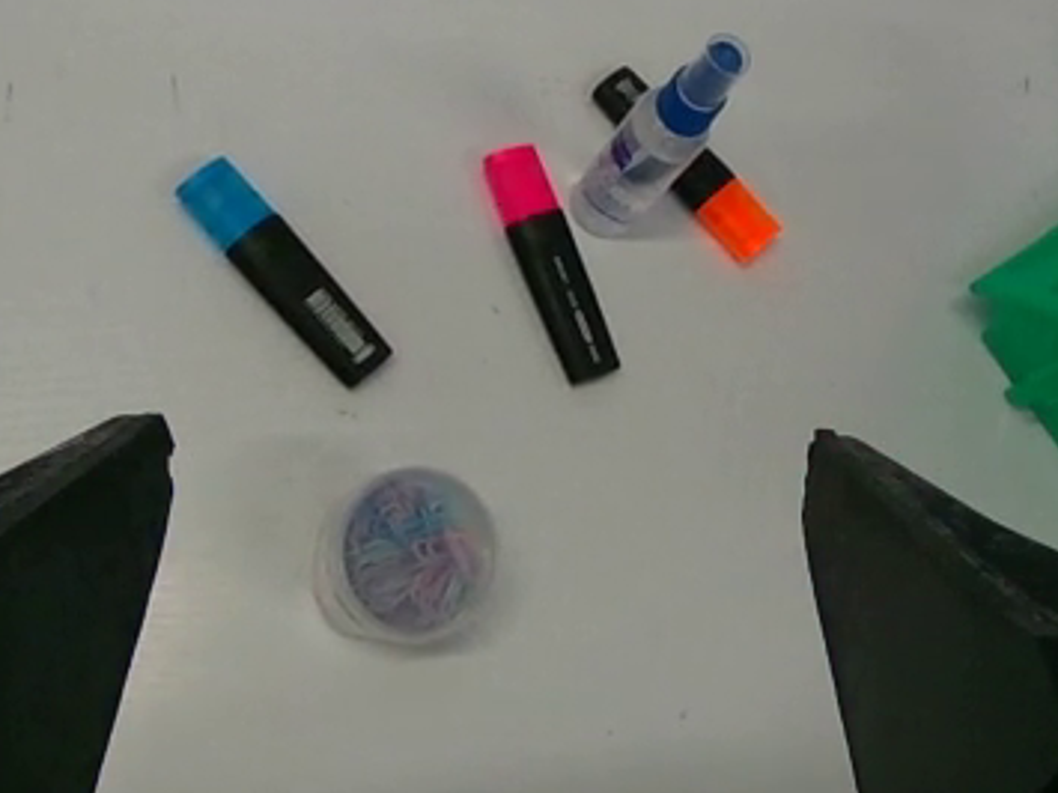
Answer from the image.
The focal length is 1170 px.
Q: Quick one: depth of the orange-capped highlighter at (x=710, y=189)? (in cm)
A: It's 52.5 centimetres away.
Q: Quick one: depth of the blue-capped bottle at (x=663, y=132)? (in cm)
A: It's 44.0 centimetres away.
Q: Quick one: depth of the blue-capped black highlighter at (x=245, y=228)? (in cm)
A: It's 45.5 centimetres away.
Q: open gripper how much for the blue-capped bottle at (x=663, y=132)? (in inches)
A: My estimate is 1.2 inches.
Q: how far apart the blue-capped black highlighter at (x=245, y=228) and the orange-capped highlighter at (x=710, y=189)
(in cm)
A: I'd say 20.5 centimetres.
